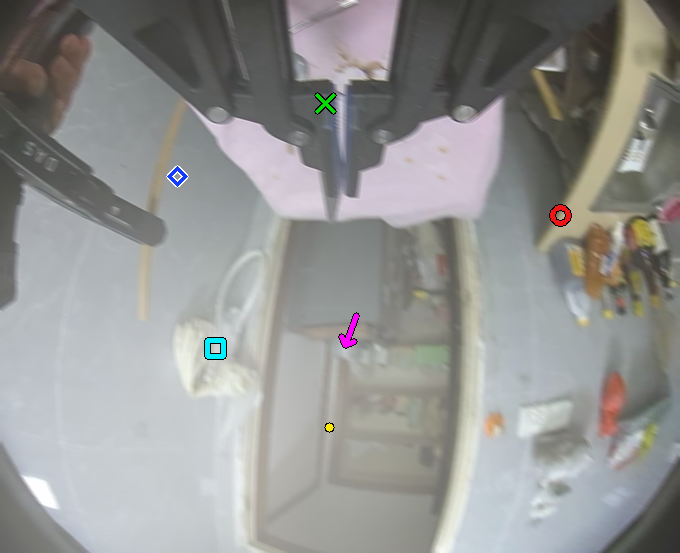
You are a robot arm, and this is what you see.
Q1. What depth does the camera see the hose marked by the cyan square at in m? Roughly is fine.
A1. 0.68 meters

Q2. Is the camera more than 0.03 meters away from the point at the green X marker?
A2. Yes

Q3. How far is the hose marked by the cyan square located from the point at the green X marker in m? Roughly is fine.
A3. 0.79 meters

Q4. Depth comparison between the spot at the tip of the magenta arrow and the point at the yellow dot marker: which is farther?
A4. The point at the yellow dot marker

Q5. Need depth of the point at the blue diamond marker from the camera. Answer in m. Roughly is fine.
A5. 0.68 meters

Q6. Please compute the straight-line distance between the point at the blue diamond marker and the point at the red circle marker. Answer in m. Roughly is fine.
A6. 1.09 meters

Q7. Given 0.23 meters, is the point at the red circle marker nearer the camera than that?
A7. No

